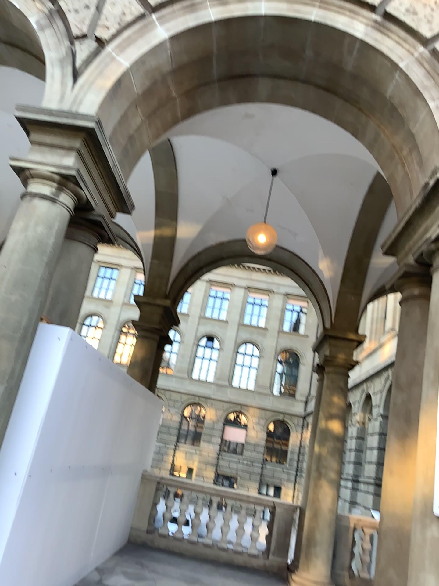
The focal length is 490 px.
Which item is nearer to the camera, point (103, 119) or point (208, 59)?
point (103, 119)

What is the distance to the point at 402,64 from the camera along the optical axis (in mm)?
3625

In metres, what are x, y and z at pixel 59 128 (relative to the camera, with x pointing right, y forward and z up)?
(-1.18, 3.59, 1.17)

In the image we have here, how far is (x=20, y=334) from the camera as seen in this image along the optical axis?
3.26 meters

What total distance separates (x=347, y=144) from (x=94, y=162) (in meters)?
2.48

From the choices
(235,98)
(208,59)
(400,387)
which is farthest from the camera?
(235,98)

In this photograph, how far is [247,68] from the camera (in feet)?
14.5

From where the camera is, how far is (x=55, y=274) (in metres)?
3.70

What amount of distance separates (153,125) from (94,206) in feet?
3.92

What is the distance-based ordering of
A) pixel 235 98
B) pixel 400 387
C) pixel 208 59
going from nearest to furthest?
pixel 400 387 → pixel 208 59 → pixel 235 98

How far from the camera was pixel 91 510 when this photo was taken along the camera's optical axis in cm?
484

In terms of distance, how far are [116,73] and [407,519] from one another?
3781 mm

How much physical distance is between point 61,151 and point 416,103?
2.70 metres

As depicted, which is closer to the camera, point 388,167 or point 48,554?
point 48,554

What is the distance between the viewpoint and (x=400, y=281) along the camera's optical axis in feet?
13.2

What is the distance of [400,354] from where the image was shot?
12.8 feet

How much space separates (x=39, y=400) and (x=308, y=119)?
11.6ft

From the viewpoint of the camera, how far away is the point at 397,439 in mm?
3688

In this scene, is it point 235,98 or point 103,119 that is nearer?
point 103,119

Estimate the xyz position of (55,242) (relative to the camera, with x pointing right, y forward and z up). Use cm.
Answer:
(-118, 351, 32)

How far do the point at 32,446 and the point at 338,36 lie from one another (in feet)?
12.3

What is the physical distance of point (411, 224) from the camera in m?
3.88

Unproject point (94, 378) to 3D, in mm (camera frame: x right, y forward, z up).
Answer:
(-1098, 4273, -798)
